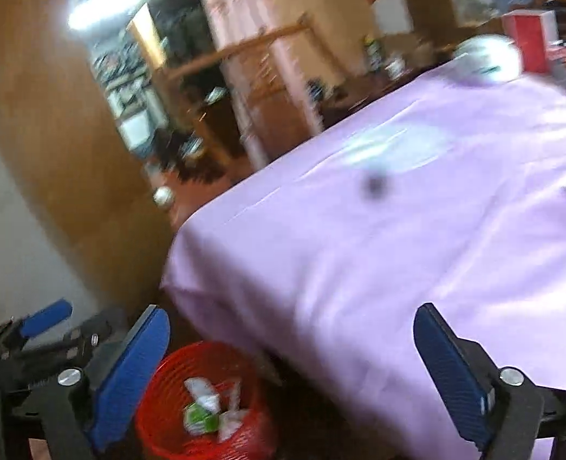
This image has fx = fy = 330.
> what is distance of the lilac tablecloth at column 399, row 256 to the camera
Roughly 25.3 cm.
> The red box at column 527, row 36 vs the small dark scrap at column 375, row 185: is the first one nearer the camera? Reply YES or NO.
NO.
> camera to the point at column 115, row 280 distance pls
About 157.1 cm from the camera.
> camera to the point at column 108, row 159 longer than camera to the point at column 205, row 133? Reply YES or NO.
YES.
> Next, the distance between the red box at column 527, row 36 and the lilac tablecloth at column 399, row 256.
I get 61.9 cm.
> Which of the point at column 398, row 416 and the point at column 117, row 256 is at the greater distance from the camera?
Farther: the point at column 117, row 256
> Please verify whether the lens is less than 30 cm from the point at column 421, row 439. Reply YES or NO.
YES.
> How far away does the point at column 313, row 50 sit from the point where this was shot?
196.2 cm from the camera.
